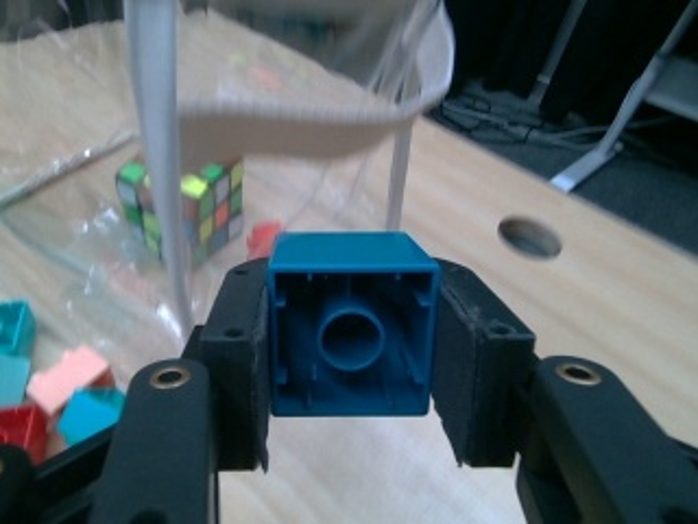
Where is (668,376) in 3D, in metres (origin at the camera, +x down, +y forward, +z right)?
(0.070, 0.308, 0.195)

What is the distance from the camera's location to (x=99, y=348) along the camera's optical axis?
9.91 inches

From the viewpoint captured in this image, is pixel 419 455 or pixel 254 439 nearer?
pixel 254 439

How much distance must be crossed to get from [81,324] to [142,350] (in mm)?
41

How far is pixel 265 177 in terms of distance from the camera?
1.264 feet

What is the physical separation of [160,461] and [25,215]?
0.338 metres

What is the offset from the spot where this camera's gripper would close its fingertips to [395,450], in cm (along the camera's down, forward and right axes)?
(8.9, 13.0, 2.4)

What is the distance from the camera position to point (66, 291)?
27.4 centimetres

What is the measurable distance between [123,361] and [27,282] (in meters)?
0.088

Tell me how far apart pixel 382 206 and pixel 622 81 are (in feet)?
6.261

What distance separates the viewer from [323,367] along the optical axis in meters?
0.091

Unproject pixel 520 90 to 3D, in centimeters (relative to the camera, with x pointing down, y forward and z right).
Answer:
(-75.3, 215.3, 74.5)

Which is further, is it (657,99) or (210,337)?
(657,99)

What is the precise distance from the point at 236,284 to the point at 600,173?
6.454 feet

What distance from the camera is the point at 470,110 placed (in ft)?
6.495

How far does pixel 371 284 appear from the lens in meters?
0.095

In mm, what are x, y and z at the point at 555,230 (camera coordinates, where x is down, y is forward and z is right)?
(-26, 400, 165)

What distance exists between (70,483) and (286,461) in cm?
18.4

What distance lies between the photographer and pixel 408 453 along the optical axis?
24.3 cm

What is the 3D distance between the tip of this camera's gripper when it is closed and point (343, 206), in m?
0.268

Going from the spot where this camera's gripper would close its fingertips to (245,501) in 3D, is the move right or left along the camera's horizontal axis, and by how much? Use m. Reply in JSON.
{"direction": "left", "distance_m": 0.046}

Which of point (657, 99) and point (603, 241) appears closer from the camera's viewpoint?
point (603, 241)

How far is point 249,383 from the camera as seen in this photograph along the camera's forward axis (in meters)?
0.068

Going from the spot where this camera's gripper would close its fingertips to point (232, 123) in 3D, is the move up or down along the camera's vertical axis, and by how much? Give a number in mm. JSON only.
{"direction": "up", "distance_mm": 45}

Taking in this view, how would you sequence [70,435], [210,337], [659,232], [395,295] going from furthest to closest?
[659,232]
[70,435]
[395,295]
[210,337]

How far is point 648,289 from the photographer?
0.365 m

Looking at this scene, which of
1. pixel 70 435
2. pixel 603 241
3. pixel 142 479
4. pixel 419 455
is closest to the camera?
pixel 142 479
